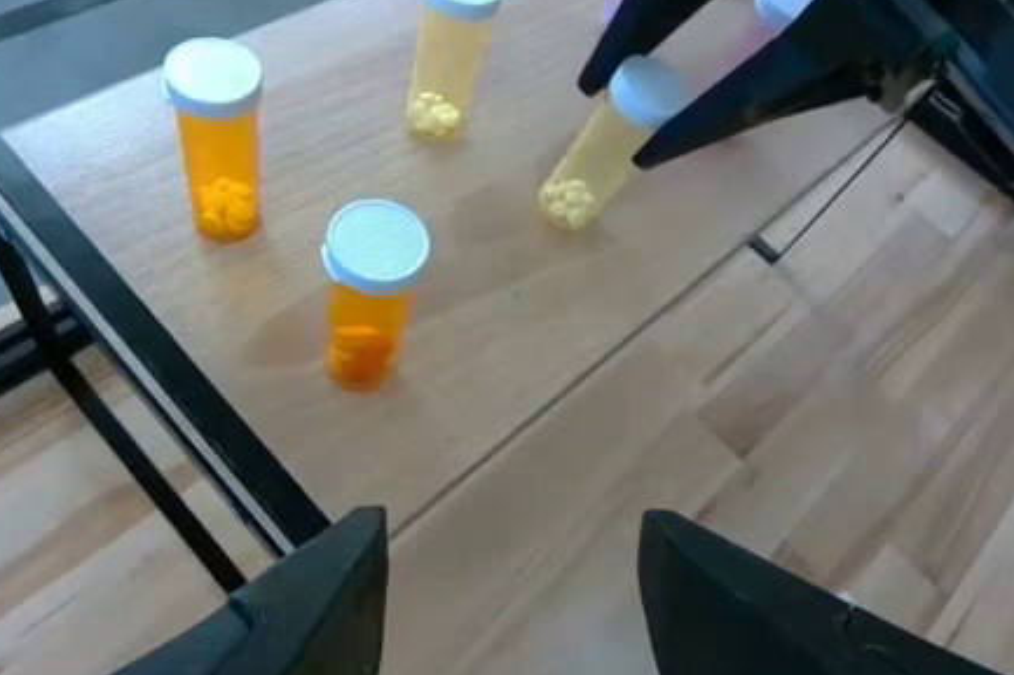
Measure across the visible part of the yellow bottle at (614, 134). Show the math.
Physical span ≈ 6.5 cm
Edges: (551, 219), (667, 66)
Span in pixels = sqrt((667 - 551)^2 + (219 - 66)^2) = 192 px
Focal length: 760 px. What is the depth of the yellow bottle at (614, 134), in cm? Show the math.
Depth = focal length * physical span / span in pixels = 760 * 6.5 / 192 = 25.7 cm
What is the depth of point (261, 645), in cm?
6.6
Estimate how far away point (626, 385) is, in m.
0.441
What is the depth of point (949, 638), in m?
0.406
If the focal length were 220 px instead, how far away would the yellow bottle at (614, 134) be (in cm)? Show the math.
Depth = focal length * physical span / span in pixels = 220 * 6.5 / 192 = 7.4 cm
